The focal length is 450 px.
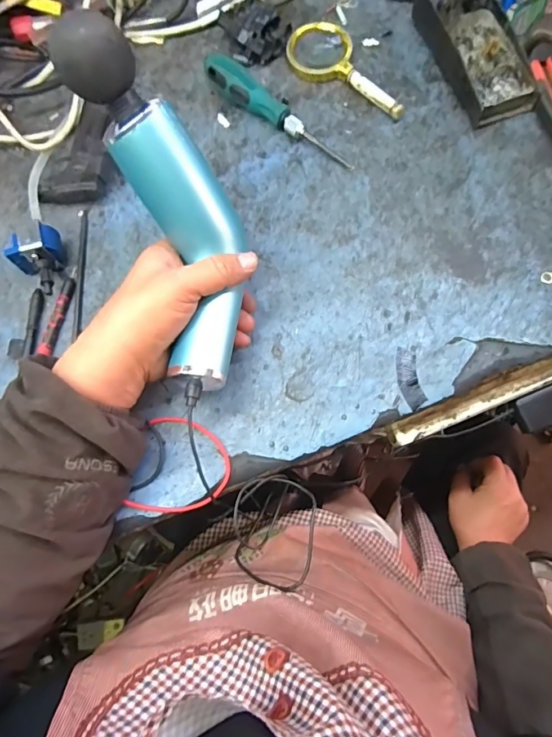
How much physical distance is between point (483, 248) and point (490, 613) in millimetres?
386

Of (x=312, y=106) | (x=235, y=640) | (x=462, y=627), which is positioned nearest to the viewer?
(x=235, y=640)

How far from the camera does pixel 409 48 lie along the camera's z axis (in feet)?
1.67

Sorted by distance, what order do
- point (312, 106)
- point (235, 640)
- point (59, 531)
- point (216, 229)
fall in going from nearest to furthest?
point (235, 640)
point (59, 531)
point (216, 229)
point (312, 106)

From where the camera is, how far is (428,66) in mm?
498

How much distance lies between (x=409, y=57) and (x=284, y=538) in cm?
52.5

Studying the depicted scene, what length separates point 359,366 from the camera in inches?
15.76

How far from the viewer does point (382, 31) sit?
0.52m

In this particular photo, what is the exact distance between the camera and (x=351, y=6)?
1.746 ft

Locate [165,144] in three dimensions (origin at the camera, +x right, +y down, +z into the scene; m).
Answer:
(-0.075, -0.155, 0.335)

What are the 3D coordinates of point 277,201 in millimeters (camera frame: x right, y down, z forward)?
(4, -163, 459)

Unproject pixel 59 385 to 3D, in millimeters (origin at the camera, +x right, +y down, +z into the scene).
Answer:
(-141, 13, 312)

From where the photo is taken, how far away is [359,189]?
0.45 metres

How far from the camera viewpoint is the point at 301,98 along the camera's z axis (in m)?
0.50

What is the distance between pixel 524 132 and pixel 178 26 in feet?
1.30

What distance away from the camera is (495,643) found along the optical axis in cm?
43.9

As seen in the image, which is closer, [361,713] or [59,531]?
[361,713]

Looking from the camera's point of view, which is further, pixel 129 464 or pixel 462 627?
pixel 462 627

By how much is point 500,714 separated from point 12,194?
27.53 inches

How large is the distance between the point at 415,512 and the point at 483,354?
0.965 ft

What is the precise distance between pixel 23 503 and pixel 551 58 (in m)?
0.63

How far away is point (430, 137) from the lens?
470 millimetres
